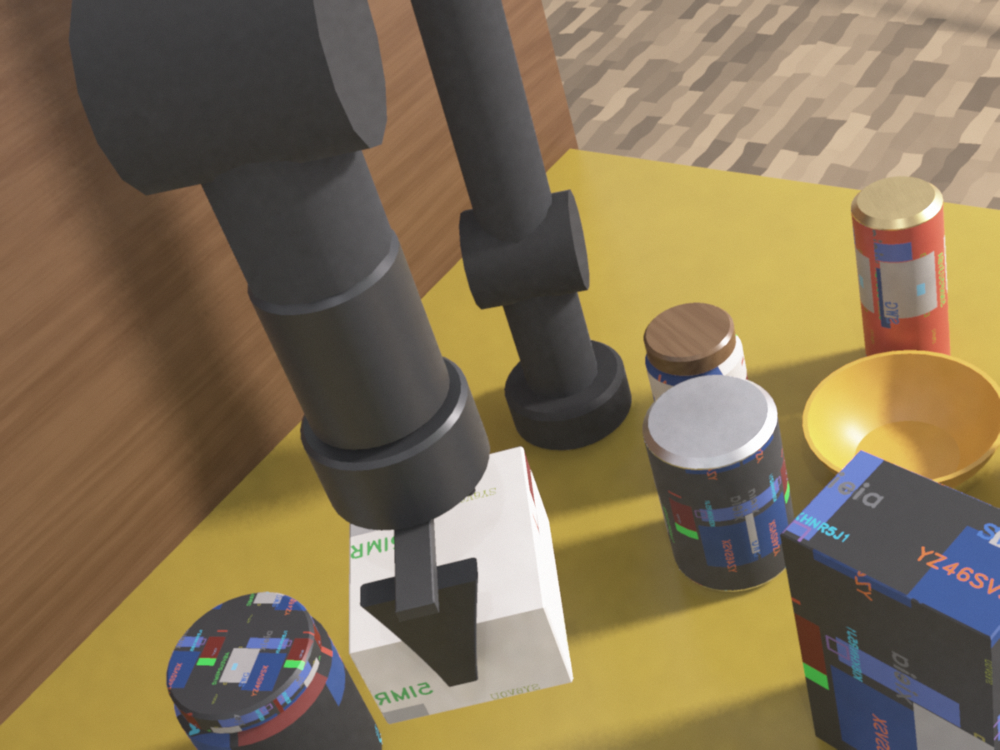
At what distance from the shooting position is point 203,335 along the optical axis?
89.5cm

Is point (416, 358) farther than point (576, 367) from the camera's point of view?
No

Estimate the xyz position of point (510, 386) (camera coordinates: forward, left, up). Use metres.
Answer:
(0.902, -0.007, -0.008)

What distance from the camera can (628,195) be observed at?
3.634ft

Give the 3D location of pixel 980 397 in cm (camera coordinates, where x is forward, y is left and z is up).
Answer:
(79.3, -29.0, -1.4)

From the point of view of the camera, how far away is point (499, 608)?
1.555ft

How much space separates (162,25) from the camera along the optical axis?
0.349 m

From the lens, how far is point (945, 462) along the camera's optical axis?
31.19 inches

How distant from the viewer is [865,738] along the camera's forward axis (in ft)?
2.101

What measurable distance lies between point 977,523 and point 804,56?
2.272 metres

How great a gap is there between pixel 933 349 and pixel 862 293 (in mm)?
59

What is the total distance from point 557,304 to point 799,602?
291 mm

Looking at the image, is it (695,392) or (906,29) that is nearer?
(695,392)

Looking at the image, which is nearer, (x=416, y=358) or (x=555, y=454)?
(x=416, y=358)

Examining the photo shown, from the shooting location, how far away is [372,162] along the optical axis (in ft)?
3.245

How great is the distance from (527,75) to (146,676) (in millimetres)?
585

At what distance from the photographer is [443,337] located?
1022 mm
